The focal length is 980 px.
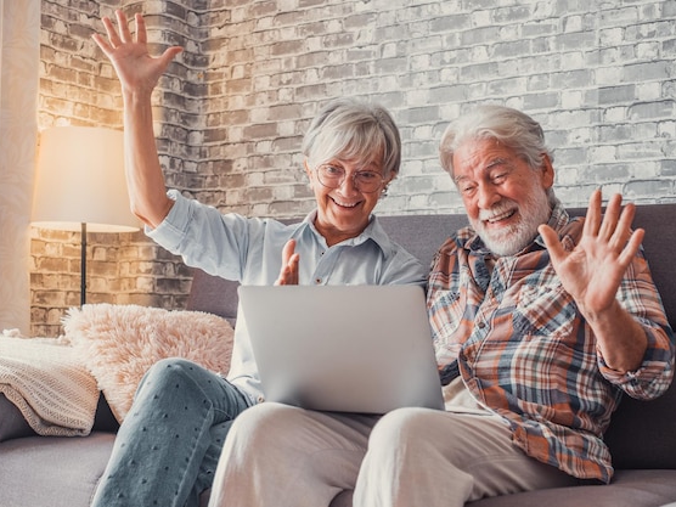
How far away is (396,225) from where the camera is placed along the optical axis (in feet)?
8.27

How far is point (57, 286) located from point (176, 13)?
48.0 inches

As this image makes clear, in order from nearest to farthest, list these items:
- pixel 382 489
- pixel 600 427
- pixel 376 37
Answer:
pixel 382 489, pixel 600 427, pixel 376 37

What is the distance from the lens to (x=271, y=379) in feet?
5.74

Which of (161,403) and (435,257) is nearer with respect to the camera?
(161,403)

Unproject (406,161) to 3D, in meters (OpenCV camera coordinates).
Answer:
(0.25, -0.34, 3.65)

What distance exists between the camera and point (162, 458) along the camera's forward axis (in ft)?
5.64

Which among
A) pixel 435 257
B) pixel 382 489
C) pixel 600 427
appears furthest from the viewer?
pixel 435 257

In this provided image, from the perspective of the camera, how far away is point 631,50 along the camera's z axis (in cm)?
324

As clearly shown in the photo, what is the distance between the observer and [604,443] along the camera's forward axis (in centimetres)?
200

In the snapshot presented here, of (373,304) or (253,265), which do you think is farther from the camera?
(253,265)

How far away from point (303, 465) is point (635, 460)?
2.44 ft

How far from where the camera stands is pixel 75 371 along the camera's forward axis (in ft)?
7.65

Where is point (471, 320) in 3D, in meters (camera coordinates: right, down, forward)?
(0.28, 0.14, 2.04)

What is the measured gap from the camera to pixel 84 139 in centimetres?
351

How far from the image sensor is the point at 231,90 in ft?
13.5

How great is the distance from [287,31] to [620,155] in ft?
4.76

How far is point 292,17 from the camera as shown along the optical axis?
12.9 ft

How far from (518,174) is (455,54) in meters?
1.55

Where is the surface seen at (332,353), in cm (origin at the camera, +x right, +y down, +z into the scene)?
(-1, 17, 163)

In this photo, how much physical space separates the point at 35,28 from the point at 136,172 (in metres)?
1.76

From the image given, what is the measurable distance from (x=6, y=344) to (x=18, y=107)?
4.83 ft

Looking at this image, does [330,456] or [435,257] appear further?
[435,257]
